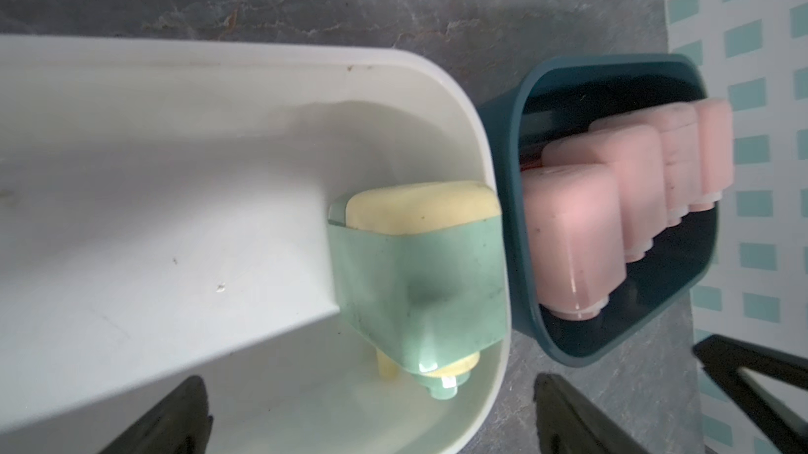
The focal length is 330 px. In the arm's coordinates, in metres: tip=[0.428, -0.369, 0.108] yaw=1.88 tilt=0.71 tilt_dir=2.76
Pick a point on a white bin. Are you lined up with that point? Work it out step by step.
White bin: at (118, 180)
Spot straight below the gripper: (286, 321)
Gap right in the picture: about -0.073 m
Gap up in the picture: about 0.065 m
Picture right, in the arm's axes = (cos(yaw), sin(yaw)) = (cos(1.88), sin(1.88)) = (-0.304, 0.953)
Picture up, in the arm's axes = (-sin(yaw), cos(yaw)) = (-0.953, -0.304)
Move = gap right * picture right + gap up * picture up = -0.073 * (-0.304, 0.953) + 0.065 * (-0.953, -0.304) = (-0.040, -0.089) m
New position = tip + move = (0.428, -0.369) + (-0.040, -0.089) = (0.388, -0.458) m
Length of the move = sqrt((-0.040)^2 + (-0.089)^2) = 0.098 m
Lined up (within 0.02 m)? 0.098 >= 0.02, so no
